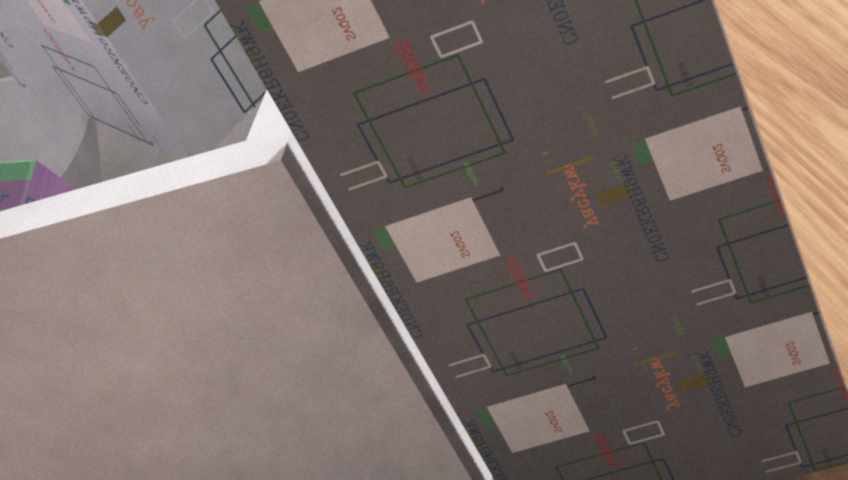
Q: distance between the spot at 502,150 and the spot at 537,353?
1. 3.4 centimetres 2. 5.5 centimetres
2
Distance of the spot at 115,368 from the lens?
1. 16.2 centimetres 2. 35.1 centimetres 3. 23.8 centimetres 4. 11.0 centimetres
2
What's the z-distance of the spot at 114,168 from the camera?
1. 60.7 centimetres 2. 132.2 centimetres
1
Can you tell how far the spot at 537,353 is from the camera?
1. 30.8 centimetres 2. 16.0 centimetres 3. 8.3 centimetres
1
